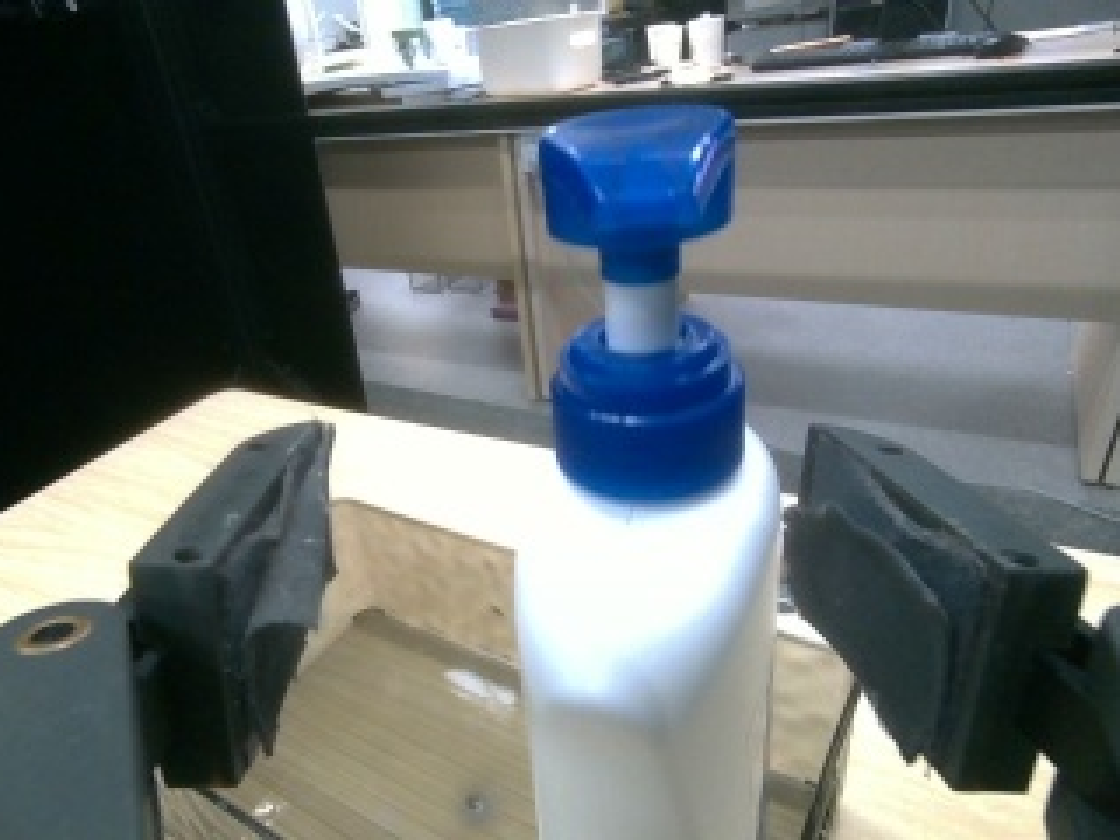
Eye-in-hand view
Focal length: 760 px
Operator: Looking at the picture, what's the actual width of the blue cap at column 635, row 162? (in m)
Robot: Roughly 0.027 m.
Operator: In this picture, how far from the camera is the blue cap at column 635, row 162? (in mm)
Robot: Roughly 103 mm.
